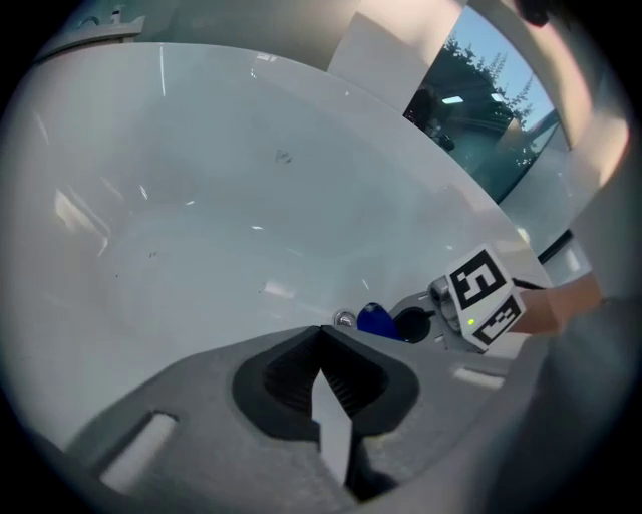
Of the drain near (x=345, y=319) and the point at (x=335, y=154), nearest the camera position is the point at (x=335, y=154).
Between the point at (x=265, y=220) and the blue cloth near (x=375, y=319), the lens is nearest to the blue cloth near (x=375, y=319).
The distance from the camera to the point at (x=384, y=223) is 15 inches.
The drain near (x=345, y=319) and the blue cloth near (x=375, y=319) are 8 inches apart.
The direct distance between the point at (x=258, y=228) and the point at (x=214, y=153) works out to 8 inches.
